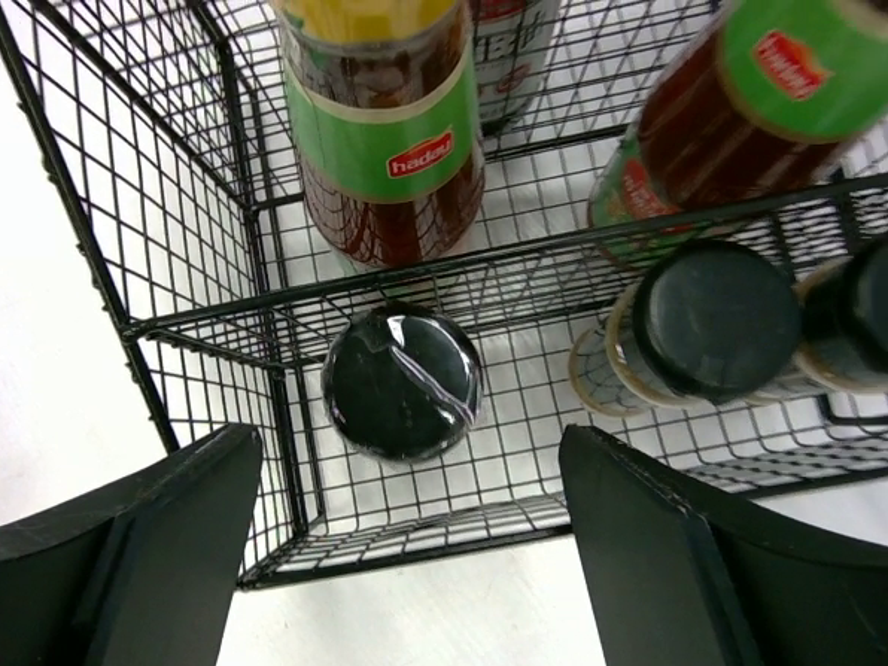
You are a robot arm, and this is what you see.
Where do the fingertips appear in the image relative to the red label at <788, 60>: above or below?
below
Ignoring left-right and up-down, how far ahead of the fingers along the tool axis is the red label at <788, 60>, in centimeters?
3.5
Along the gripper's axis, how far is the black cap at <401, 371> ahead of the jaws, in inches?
0.4
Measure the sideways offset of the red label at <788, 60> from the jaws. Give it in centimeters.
7.4 to the right
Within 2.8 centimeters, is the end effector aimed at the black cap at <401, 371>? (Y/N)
Y
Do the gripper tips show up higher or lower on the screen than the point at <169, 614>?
higher
